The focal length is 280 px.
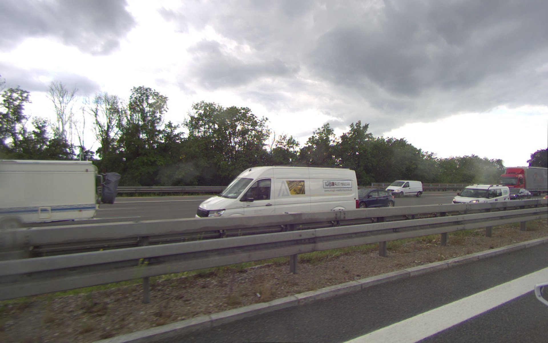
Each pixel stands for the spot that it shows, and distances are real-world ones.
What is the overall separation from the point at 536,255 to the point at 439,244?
5.37 feet

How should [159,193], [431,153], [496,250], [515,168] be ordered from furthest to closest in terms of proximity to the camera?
[431,153] → [515,168] → [159,193] → [496,250]

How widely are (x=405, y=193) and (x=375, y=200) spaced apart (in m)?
16.9

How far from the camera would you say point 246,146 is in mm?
61138

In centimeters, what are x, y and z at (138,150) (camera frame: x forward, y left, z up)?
(4641, 2273, 373)

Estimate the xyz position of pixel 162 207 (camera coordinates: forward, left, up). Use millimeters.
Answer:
(17585, 7120, -2012)

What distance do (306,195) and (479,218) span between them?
18.3ft

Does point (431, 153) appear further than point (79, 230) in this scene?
Yes

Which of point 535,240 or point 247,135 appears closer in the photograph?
point 535,240

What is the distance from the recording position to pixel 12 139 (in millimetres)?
54749

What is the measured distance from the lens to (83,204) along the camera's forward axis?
418 inches

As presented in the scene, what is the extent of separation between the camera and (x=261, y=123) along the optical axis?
64560mm

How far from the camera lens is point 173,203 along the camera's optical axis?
19.4 meters

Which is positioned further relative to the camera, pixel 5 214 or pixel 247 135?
pixel 247 135

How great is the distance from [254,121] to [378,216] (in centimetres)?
6041

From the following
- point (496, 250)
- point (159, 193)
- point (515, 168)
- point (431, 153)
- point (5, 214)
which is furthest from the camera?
point (431, 153)

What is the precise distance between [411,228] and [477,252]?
136 cm

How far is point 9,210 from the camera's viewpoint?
959 cm

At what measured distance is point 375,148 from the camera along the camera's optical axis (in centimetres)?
5051

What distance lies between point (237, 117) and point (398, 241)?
5152 cm

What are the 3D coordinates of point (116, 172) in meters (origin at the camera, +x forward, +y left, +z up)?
(11.98, 6.82, 0.04)

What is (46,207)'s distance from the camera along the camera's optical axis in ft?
33.1

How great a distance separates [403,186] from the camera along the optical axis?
105ft
